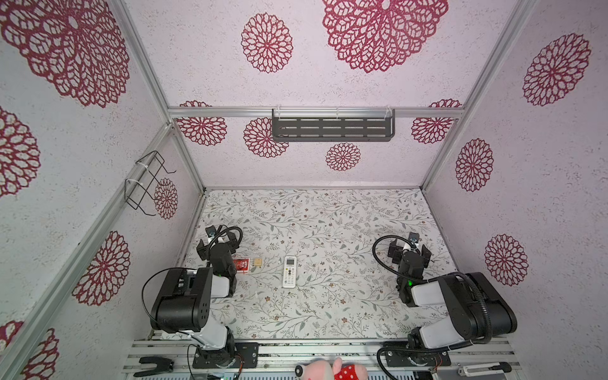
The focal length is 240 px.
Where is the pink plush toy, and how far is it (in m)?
(317, 369), 0.674 m
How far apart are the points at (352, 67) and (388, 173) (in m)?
0.56
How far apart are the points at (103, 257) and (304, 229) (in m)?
0.70
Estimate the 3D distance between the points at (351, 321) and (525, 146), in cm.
78.1
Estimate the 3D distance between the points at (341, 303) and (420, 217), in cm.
58.3
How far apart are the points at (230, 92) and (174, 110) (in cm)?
24.2
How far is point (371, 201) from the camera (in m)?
1.18
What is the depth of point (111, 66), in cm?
68.9
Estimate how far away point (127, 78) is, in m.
0.75
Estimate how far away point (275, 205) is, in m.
1.17
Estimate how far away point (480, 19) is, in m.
0.74
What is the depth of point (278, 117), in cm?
94.8
